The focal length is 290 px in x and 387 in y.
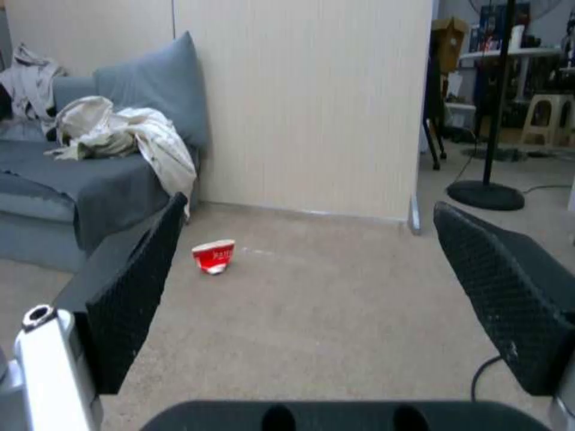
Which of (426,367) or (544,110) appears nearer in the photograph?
(426,367)

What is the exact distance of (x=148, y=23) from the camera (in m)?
1.597

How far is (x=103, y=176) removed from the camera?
1093 millimetres

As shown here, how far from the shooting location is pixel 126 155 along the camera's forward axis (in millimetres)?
1325

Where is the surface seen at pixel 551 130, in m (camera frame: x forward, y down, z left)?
(3.244, -0.734, -2.972)

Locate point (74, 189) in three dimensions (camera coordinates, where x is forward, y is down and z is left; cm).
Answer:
(99.5, -7.2, 73.1)

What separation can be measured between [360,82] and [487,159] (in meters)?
1.003

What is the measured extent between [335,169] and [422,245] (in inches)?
19.68

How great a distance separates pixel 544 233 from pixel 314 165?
110.2 centimetres

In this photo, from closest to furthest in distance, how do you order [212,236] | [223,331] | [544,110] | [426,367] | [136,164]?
[426,367]
[223,331]
[136,164]
[212,236]
[544,110]

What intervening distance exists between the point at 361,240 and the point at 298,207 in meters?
0.420

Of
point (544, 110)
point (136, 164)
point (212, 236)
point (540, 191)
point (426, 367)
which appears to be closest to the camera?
point (426, 367)

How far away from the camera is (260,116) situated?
154.3 cm

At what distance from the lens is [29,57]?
1775 mm

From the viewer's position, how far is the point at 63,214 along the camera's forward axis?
3.309 ft

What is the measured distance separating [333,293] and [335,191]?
2.059ft

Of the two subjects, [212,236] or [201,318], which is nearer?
[201,318]

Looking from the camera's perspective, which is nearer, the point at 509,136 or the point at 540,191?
the point at 540,191

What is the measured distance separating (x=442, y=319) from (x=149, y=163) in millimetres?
1211

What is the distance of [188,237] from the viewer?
4.455 ft

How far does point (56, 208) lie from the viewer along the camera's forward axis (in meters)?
1.016

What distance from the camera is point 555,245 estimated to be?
1.244 meters

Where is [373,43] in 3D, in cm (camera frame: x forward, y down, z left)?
(132.3, -59.3, -39.0)
